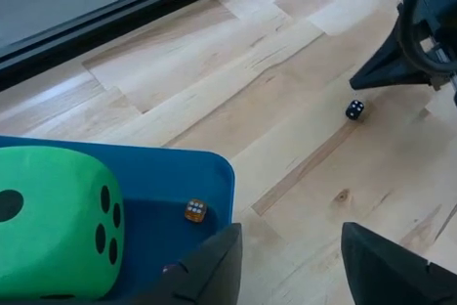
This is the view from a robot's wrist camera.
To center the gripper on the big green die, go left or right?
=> left
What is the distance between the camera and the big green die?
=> 16.1 cm
